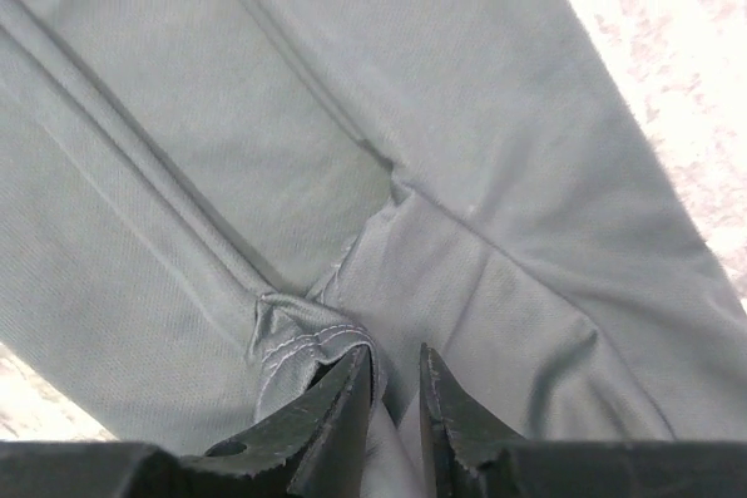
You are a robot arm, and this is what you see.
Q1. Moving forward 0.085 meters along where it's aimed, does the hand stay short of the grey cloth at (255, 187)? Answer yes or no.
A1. No

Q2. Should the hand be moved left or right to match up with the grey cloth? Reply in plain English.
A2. Looks like left.

